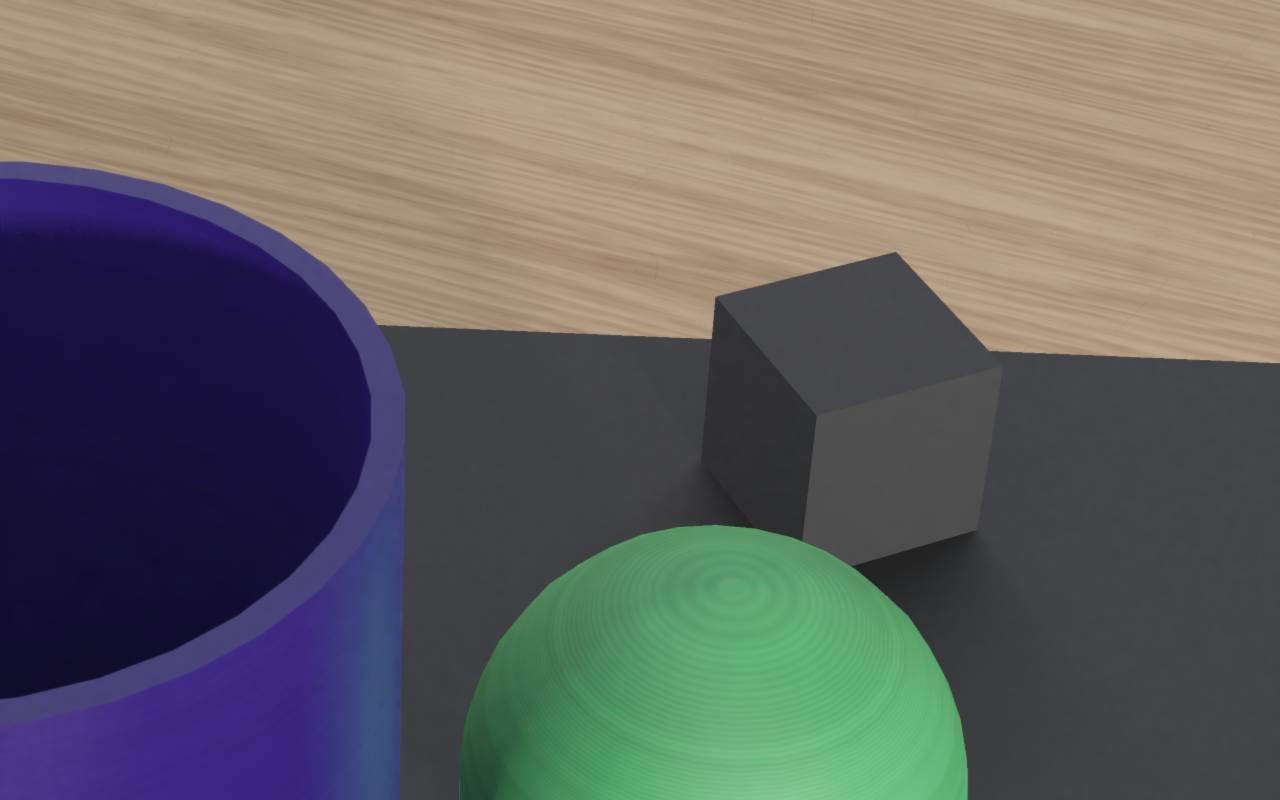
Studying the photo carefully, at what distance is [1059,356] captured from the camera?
0.474 meters

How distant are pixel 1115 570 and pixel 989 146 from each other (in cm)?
73.8

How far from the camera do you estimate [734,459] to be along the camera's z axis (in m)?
0.439

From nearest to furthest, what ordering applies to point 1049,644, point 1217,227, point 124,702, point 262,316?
point 124,702 → point 262,316 → point 1049,644 → point 1217,227

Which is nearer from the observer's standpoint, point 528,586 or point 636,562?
point 636,562

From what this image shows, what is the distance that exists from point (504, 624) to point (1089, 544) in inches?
3.25

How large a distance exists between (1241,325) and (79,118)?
0.414m

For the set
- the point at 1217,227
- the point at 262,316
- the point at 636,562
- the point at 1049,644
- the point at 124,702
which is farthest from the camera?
the point at 1217,227

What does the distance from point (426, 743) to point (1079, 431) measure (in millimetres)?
114

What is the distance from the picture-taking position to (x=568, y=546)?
0.433 meters

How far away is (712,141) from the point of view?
115.3 cm

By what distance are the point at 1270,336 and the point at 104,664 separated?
78.2 centimetres

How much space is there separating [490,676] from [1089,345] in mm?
737

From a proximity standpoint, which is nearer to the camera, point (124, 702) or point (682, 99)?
point (124, 702)

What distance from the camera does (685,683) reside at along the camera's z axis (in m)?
0.333

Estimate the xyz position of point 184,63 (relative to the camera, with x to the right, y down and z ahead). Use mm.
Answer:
(-167, -123, 1174)

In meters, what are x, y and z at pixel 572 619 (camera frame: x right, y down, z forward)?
(-0.007, 0.024, 0.344)

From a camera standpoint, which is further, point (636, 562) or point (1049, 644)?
point (1049, 644)

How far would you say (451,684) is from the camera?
0.410 metres

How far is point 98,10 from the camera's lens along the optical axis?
1200 mm

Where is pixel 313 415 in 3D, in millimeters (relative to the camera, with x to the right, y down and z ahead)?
(-31, 1, 306)

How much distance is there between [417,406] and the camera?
0.455 metres

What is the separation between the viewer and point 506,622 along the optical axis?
1.378ft
